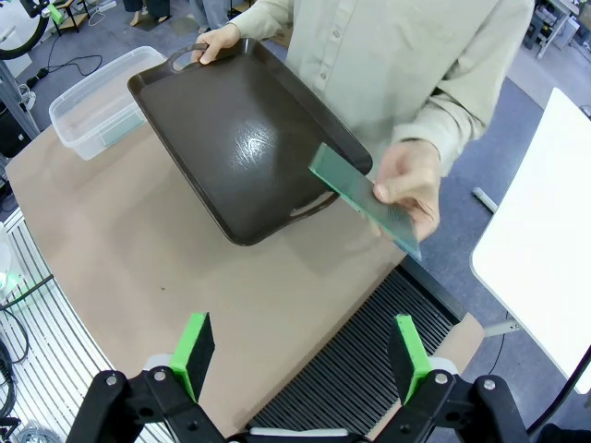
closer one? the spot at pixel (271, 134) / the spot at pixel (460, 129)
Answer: the spot at pixel (460, 129)
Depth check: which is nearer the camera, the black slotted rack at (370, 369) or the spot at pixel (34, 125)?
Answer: the black slotted rack at (370, 369)
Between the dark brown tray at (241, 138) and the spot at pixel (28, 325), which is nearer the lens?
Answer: the dark brown tray at (241, 138)
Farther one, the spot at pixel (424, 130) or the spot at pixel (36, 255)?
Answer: the spot at pixel (36, 255)
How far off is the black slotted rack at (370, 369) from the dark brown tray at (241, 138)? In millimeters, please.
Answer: 483 mm
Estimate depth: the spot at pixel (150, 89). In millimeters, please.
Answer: 534 mm
